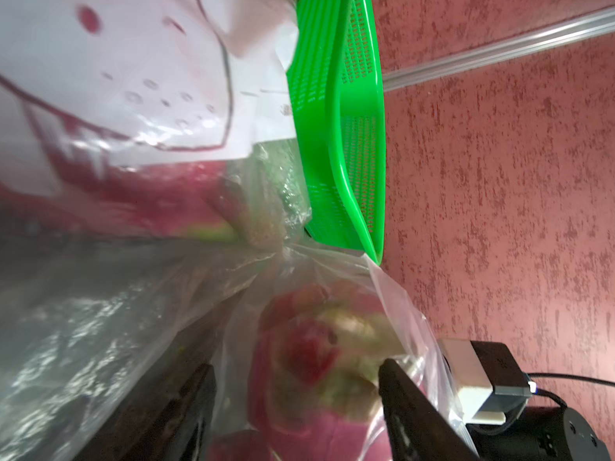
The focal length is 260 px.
Question: What's the sideways correction so the jaws line up with the green perforated basket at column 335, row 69? A rough figure will do.
Answer: right by 3 cm

Question: In image space from the wrist cam, does the gripper go up or down toward the green perforated basket?
Answer: up

Question: Along the gripper's pointing direction, how far is the fingertip plane from the green perforated basket? A rough figure will do.
Answer: roughly 17 cm

